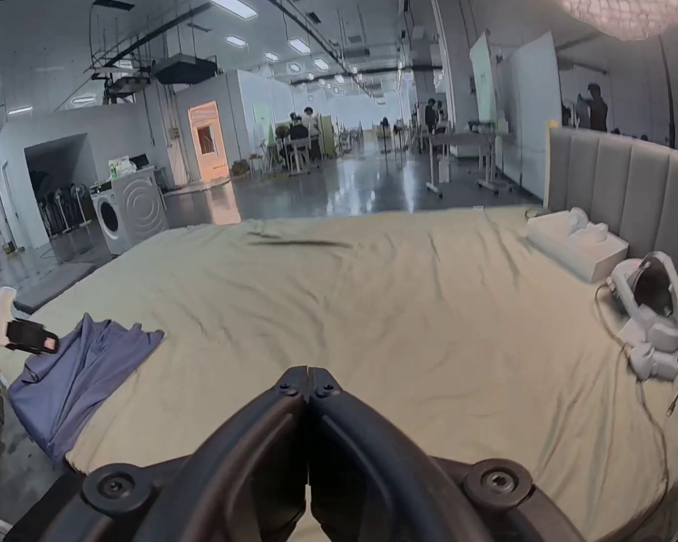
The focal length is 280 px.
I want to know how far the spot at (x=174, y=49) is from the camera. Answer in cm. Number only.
472.9
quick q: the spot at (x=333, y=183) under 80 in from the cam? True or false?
False.
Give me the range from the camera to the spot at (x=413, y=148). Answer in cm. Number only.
622.4
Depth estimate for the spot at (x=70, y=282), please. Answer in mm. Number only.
936
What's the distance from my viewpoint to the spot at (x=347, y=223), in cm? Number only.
103.2
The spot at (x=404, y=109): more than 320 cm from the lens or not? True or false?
True.
